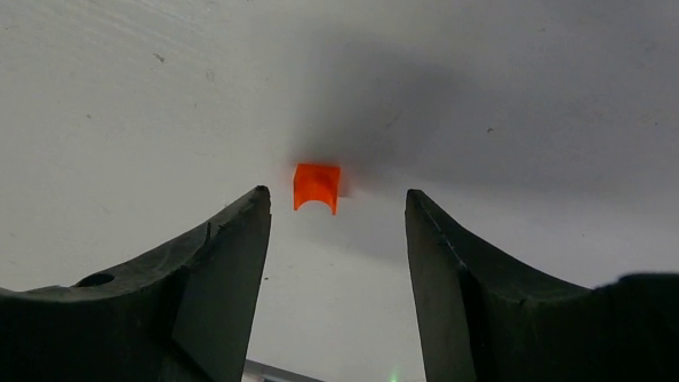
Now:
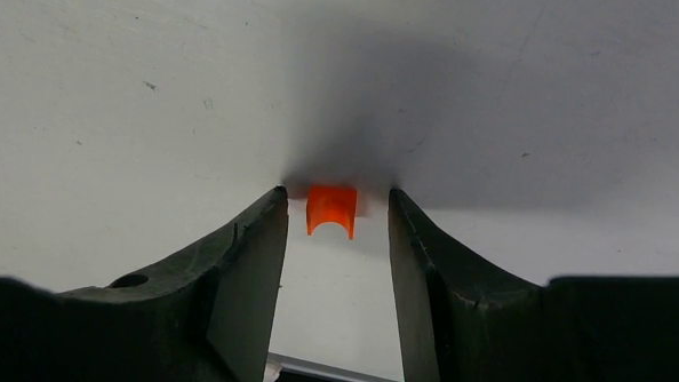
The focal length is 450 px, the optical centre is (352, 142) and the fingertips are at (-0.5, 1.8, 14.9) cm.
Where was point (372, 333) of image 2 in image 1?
[355, 335]
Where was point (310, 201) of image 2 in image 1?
[297, 178]
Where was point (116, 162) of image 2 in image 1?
[121, 137]
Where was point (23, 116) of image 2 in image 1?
[41, 88]
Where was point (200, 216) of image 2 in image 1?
[195, 197]
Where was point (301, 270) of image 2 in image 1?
[286, 259]
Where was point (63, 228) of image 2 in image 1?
[62, 210]
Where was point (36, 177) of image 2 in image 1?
[43, 155]
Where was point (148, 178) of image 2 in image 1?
[149, 155]
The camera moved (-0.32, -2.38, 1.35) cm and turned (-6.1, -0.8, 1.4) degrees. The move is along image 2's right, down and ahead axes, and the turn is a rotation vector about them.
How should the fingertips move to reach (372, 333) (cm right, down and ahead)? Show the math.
Match in image 1: (355, 335)
Lens distortion: small
With the camera's turn undone = (355, 335) rotated by (6.1, 0.8, -1.4) degrees = (365, 280)
Parallax in y = 280 - 333 = -53 px
Pixels from centre = 280 - 142 = 138 px
Depth = (focal length × move down - pixels from centre × move ahead) / parallax = (450 × (-2.38) - 138 × 1.35) / (-53) = (-1071 - 186.3) / (-53) = -1257.3 / (-53) = 23.7 cm
Right of the camera = (x - centre x) × depth / focal length = (372 - 352) × 23.7 / 450 = 1.1 cm
Down from the camera = (y - centre y) × depth / focal length = (333 - 142) × 23.7 / 450 = 10.1 cm
From the fingertips = (right, down, depth) - fingertips = (1.1, 10.1, 23.7) - (-0.5, 1.8, 14.9) = (1.6, 8.3, 8.8) cm
Would the fingertips close on that exact spot? no
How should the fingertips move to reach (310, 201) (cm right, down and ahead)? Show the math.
Match in image 1: (297, 178)
Lens distortion: small
With the camera's turn undone = (297, 178) rotated by (6.1, 0.8, -1.4) degrees = (304, 131)
Parallax in y = 131 - 201 = -70 px
Pixels from centre = 131 - 142 = -11 px
Depth = (focal length × move down - pixels from centre × move ahead) / parallax = (450 × (-2.38) - (-11) × 1.35) / (-70) = (-1071 - (-14.85)) / (-70) = -1056.15 / (-70) = 15.1 cm
Right of the camera = (x - centre x) × depth / focal length = (310 - 352) × 15.1 / 450 = -1.4 cm
Down from the camera = (y - centre y) × depth / focal length = (201 - 142) × 15.1 / 450 = 2.0 cm
From the fingertips = (right, down, depth) - fingertips = (-1.4, 2.0, 15.1) - (-0.5, 1.8, 14.9) = (-0.9, 0.2, 0.2) cm
Would the fingertips close on that exact spot? yes
